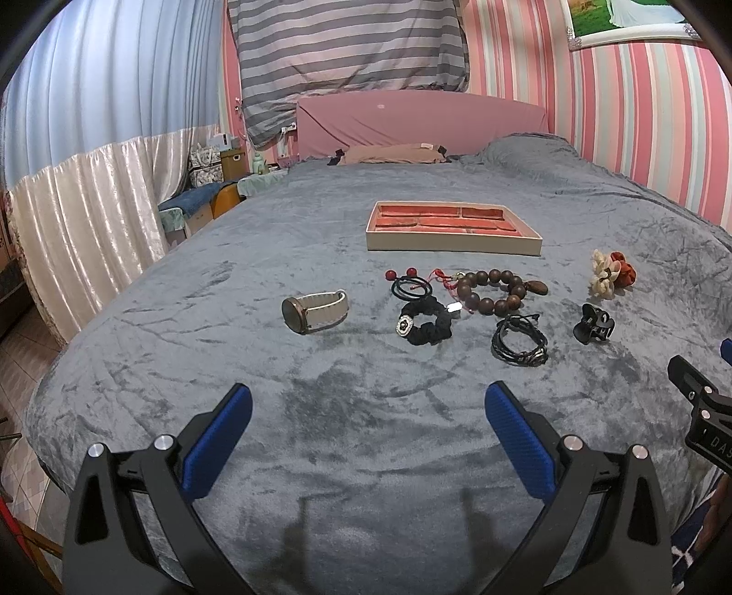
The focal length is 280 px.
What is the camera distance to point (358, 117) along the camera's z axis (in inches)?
70.03

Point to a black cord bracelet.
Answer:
[519, 346]

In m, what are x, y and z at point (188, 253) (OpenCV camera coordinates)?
(-0.422, -0.109, 0.564)

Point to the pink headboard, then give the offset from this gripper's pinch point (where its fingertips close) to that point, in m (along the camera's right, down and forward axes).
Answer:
(421, 121), offset (0.402, -1.346, 1.621)

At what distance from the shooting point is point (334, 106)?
1.749 metres

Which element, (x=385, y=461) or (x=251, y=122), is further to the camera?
(x=251, y=122)

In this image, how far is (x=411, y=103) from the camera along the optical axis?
170.0 cm

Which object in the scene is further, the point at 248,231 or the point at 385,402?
the point at 248,231

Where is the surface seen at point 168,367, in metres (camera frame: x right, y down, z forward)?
(-0.235, 0.079, 0.267)

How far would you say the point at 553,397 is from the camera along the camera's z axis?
0.695ft

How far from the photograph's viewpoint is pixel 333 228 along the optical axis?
61.8cm

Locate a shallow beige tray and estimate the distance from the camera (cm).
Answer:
(453, 244), 47.3 cm

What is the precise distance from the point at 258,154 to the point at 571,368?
2.499 metres

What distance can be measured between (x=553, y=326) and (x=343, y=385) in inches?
10.46

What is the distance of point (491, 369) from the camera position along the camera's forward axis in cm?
25.1

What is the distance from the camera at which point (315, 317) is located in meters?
0.317

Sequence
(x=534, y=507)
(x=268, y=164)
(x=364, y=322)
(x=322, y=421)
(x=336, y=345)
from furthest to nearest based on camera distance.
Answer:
(x=268, y=164) → (x=364, y=322) → (x=336, y=345) → (x=322, y=421) → (x=534, y=507)

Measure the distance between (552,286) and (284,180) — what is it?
52.49 inches

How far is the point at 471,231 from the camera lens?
56.6 cm

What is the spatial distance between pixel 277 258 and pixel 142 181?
4.582 feet

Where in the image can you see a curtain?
(83, 229)

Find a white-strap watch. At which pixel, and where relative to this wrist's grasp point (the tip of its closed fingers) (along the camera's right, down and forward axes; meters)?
(314, 311), offset (-0.058, -0.022, 0.185)

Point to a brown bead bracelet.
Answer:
(497, 291)
